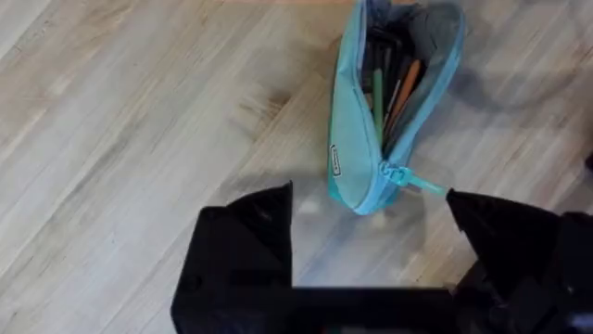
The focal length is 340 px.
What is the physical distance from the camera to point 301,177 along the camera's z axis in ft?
1.331

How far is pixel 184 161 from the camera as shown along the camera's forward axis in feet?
1.356

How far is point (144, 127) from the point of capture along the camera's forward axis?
1.374 ft

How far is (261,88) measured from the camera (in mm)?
416

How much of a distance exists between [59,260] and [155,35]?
301mm

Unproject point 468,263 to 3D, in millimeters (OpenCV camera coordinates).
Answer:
(202, 107, 392)

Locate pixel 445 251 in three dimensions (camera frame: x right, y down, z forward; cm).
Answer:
(17.6, 9.5, 39.3)

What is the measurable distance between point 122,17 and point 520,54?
49.5 cm

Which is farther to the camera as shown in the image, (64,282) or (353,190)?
(64,282)

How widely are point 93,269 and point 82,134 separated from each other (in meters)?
0.166

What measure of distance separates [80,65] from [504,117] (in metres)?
0.527

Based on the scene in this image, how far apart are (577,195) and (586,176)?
0.024m

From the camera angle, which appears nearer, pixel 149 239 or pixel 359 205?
pixel 359 205

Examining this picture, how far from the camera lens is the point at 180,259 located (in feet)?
1.330

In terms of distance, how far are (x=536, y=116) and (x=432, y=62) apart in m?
0.159

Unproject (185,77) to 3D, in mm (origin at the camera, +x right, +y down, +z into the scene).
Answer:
(-135, -116, 421)

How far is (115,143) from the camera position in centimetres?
41.9

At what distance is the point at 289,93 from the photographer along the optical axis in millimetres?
414

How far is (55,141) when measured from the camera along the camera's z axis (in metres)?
0.423

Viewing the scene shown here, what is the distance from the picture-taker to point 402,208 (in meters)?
0.399
